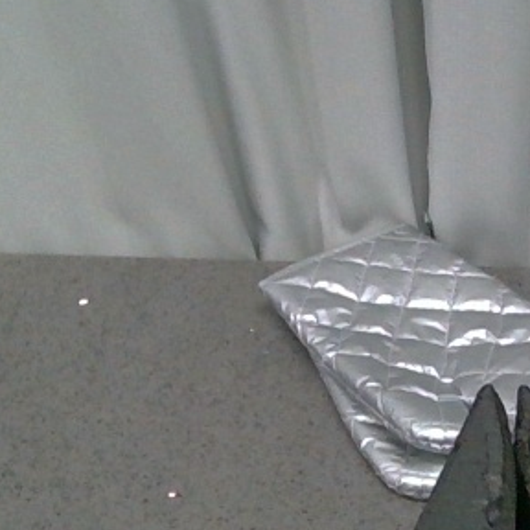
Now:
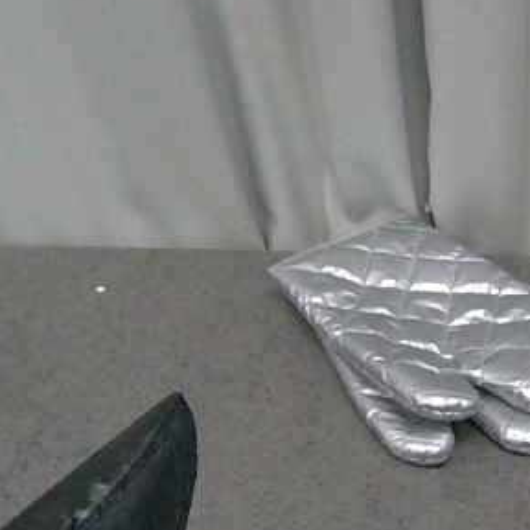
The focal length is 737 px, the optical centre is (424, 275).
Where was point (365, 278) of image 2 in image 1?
[360, 294]
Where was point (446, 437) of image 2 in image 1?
[444, 470]
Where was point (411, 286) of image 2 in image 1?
[408, 302]
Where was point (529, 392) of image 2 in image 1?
out of view
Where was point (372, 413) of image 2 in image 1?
[367, 441]
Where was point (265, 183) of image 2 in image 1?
[257, 190]
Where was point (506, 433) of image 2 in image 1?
hidden
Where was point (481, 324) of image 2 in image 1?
[482, 346]
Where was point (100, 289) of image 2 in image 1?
[82, 302]
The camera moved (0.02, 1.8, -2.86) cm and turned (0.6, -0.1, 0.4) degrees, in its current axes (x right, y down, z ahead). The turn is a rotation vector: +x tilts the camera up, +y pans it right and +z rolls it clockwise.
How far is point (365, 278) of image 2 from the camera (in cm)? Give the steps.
Match in image 1: (360, 294)
Lens distortion: small
Without the rotation = (360, 294) rotated by (-0.6, 0.1, -0.4) degrees = (361, 302)
Shift in y = 302 - 278 = 24 px
Pixels from centre = 302 - 275 = 27 px
Depth = (focal length · move down - pixels from centre · move ahead) / shift = (737 · 1.8 - 27 · (-2.86)) / 24 = (1326.6 - (-77.22)) / 24 = 1403.82 / 24 = 58.5 cm
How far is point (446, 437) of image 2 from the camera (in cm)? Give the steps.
Match in image 1: (444, 470)
Lens distortion: small
Without the rotation = (444, 470) rotated by (-0.6, 0.1, -0.4) degrees = (447, 478)
Shift in y = 478 - 437 = 41 px
Pixels from centre = 478 - 275 = 203 px
Depth = (focal length · move down - pixels from centre · move ahead) / shift = (737 · 1.8 - 203 · (-2.86)) / 41 = (1326.6 - (-580.58)) / 41 = 1907.18 / 41 = 46.5 cm
